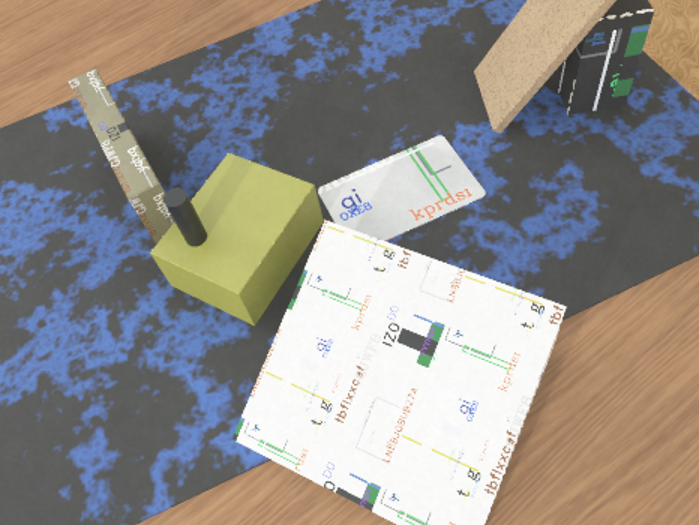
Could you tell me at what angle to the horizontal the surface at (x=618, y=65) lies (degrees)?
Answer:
90 degrees
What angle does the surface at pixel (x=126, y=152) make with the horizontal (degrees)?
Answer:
0 degrees
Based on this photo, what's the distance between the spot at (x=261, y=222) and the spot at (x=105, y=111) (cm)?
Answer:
11.6 centimeters
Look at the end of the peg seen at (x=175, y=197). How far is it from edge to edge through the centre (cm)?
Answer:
1.2 centimeters
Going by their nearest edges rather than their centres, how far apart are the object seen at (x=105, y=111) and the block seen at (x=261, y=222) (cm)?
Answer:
0.5 centimeters
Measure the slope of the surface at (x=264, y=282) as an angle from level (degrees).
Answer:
90 degrees
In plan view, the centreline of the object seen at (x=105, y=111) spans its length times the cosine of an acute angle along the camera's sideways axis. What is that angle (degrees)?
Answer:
60 degrees
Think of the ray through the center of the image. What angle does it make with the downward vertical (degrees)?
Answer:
32 degrees
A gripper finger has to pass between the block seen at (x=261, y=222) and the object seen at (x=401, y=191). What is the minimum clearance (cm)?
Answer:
0.5 centimeters
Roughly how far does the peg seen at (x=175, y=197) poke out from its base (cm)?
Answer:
3.6 centimeters
